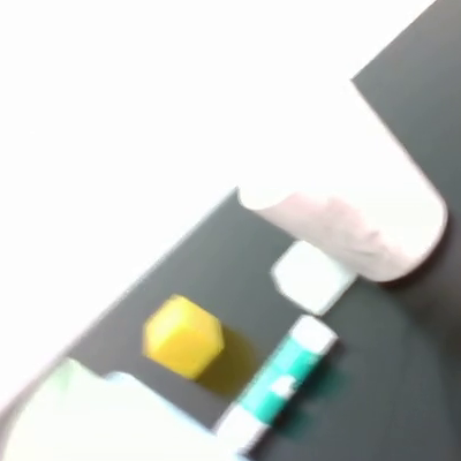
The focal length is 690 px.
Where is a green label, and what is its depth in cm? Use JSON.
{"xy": [289, 365], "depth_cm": 34.4}
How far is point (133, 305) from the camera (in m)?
0.63
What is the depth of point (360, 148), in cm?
29.3
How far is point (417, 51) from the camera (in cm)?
46.1
